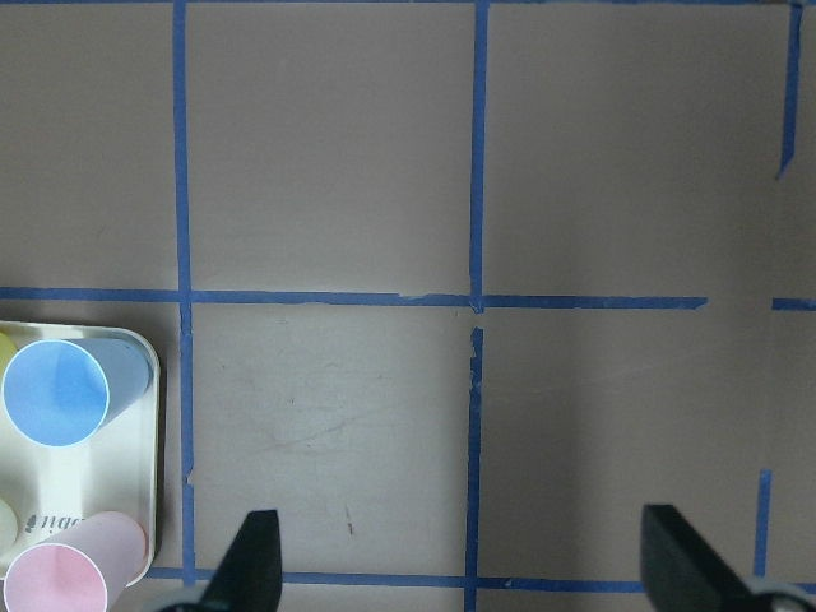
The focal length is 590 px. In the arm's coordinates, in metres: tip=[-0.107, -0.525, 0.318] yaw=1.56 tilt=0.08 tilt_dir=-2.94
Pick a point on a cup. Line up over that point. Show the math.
Cup: pixel (78, 570)
Going straight down, the gripper lands at: (437, 363)
Error right in the image ~ -0.290 m
Error up in the image ~ -0.158 m
Image right, in the arm's axes = (cos(yaw), sin(yaw)) = (cos(1.56), sin(1.56)) = (0.011, 1.000)
Image up, in the arm's axes = (-sin(yaw), cos(yaw)) = (-1.000, 0.011)
Move = error right * image right + error up * image up = -0.290 * (0.011, 1.000) + (-0.158) * (-1.000, 0.011) = (0.155, -0.292) m
New position = tip + move = (-0.107, -0.525) + (0.155, -0.292) = (0.048, -0.817) m
Distance to move = sqrt(0.155**2 + (-0.292)**2) = 0.331 m
Lined up before moving (within 0.02 m)? 0.331 >= 0.02, so no
